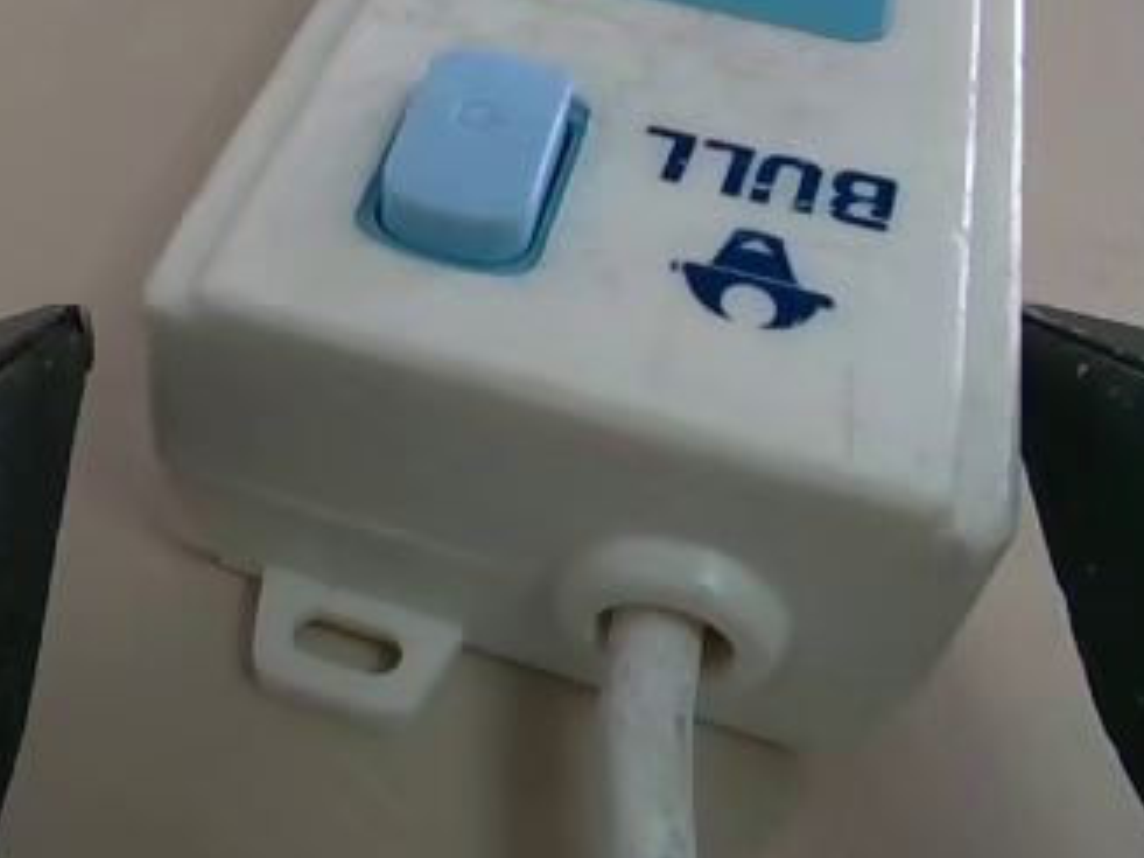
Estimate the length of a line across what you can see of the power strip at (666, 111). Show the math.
Actual span ≈ 5.7 cm
Edge pixels: (255, 108), (1017, 114)
Apparent span = √((1017 - 255)² + (114 - 108)²) = 762 px
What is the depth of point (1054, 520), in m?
0.094
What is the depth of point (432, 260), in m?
0.090
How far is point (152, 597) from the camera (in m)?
0.113
